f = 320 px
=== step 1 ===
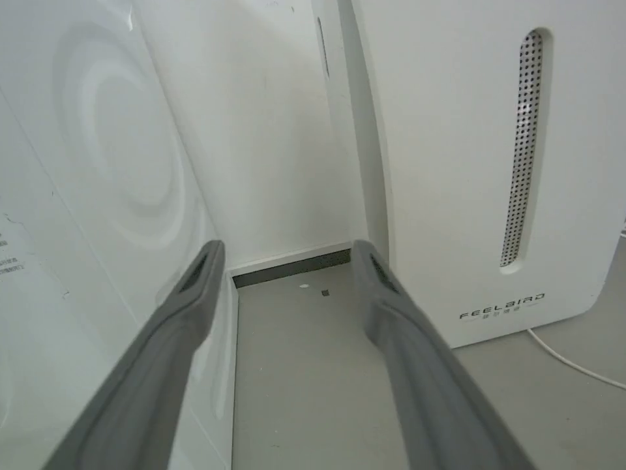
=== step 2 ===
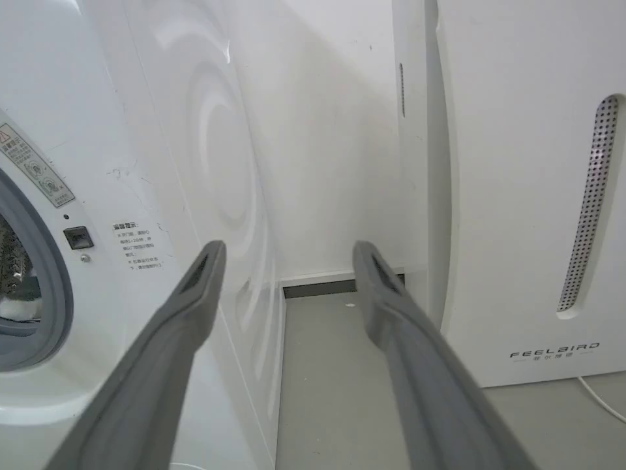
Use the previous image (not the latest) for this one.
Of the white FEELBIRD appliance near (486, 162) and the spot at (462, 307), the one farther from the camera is the spot at (462, 307).
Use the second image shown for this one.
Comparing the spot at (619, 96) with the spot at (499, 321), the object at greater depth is the spot at (499, 321).
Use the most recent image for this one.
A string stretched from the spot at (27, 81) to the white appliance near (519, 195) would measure 51.7 centimeters.
